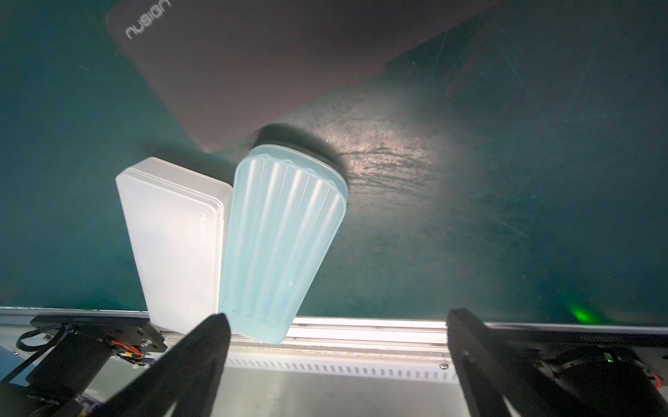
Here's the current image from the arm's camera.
The gripper is lined up with the pale blue ribbed case at (x=291, y=193) once it moves 2.8 cm left and 2.4 cm up.
Along the gripper's pointing direction, the pale blue ribbed case at (x=291, y=193) lies ahead of the fingertips by 7.3 cm.
